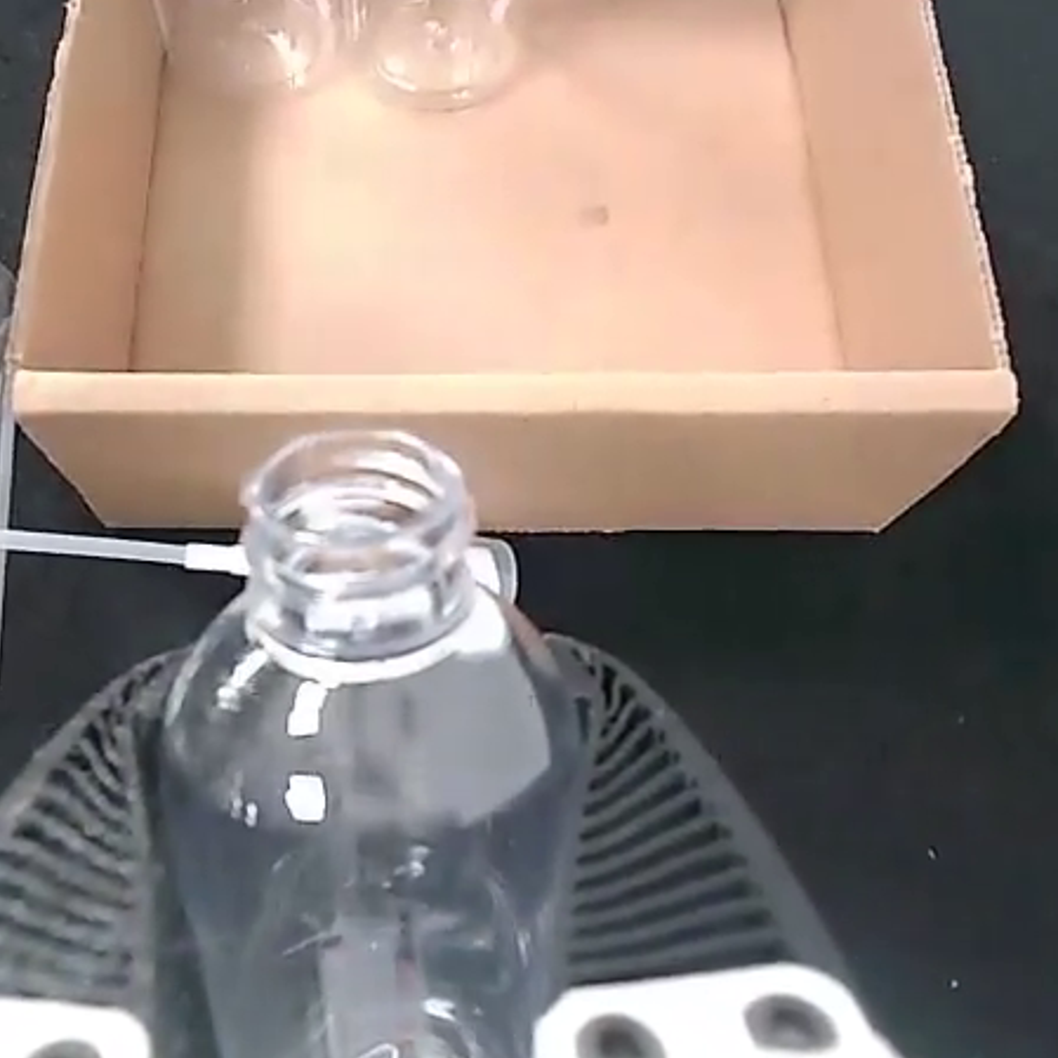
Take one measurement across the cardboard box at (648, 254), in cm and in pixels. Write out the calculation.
True span ≈ 15.6 cm
Edge pixels: (24, 254), (986, 254)
Apparent span = 986 - 24 = 962 px
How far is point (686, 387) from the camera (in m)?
0.166
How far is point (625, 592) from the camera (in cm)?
21.0
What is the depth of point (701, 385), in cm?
16.6
